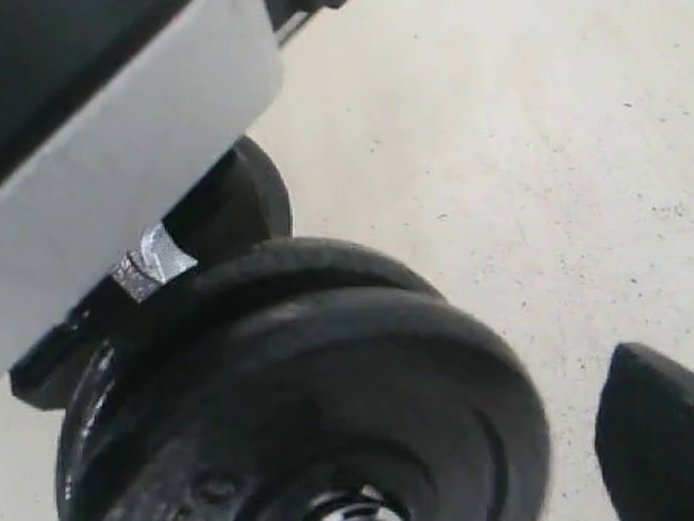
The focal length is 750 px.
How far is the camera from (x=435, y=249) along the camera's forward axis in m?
0.29

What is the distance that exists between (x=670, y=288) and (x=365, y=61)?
188 millimetres

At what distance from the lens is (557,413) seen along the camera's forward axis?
9.57 inches

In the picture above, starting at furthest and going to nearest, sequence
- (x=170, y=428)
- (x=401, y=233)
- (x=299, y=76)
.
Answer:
(x=299, y=76) > (x=401, y=233) > (x=170, y=428)

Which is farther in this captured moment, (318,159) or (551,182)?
(318,159)

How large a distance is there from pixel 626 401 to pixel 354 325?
0.137ft

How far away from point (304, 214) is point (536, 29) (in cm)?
13.3

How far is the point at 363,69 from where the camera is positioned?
37.0 cm

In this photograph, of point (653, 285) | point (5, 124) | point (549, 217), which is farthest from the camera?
point (549, 217)

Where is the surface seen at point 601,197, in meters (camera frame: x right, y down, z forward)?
(0.091, -0.023, 0.277)

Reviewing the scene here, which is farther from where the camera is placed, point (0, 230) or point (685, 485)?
point (685, 485)

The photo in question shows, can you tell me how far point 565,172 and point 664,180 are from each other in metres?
0.03

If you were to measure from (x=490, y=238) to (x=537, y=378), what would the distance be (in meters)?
0.06

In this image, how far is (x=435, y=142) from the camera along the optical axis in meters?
0.32

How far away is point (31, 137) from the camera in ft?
0.21

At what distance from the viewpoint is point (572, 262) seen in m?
0.27

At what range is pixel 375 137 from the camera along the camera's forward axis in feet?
1.12

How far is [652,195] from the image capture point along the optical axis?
0.27 meters

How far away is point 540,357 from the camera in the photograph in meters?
0.25

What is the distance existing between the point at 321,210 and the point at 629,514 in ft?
0.74

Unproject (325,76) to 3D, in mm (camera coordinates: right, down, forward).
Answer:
(-11, -94, 379)

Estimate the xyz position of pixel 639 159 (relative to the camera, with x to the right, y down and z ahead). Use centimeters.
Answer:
(10.6, -3.7, 28.0)

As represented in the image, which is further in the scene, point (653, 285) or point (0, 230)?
point (653, 285)
